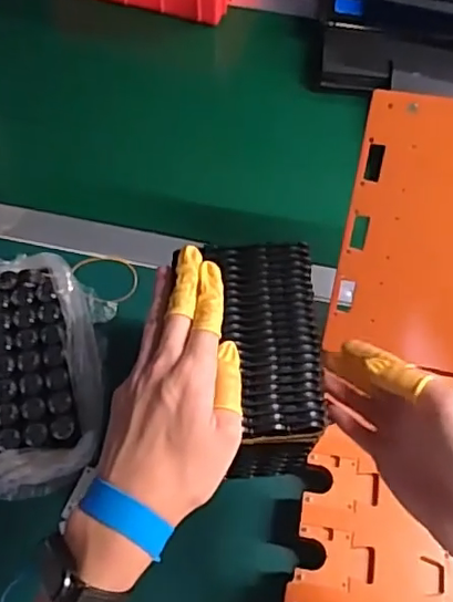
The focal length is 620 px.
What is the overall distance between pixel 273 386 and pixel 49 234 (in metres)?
0.371

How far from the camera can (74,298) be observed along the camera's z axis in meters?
0.602

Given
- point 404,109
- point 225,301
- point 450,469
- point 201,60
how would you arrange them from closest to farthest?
point 450,469, point 225,301, point 404,109, point 201,60

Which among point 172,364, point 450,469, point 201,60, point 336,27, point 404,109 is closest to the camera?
point 450,469

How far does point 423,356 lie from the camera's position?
0.561 m

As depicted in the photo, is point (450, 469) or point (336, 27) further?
point (336, 27)

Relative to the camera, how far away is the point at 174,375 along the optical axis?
1.233ft

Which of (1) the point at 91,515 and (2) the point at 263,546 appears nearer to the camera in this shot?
(1) the point at 91,515

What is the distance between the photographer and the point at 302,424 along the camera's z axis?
15.58 inches

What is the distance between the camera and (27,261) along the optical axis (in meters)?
0.628

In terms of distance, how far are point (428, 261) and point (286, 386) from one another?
0.201m

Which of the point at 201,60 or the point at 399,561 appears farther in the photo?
the point at 201,60

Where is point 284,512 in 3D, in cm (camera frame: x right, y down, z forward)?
(4.9, 18.2, 53.5)

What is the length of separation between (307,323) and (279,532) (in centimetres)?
20.7

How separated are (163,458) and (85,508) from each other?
5.1 centimetres

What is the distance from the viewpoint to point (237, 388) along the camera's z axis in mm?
387

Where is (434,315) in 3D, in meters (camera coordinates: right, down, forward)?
(0.183, 0.013, 0.544)

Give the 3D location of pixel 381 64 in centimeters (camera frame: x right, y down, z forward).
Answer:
(19.3, -29.4, 76.3)

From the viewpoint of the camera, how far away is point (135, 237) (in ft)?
2.216

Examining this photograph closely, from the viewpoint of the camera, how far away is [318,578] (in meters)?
0.494

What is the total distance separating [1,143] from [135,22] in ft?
1.377

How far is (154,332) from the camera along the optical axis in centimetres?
41.3

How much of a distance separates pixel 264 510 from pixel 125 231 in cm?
32.5
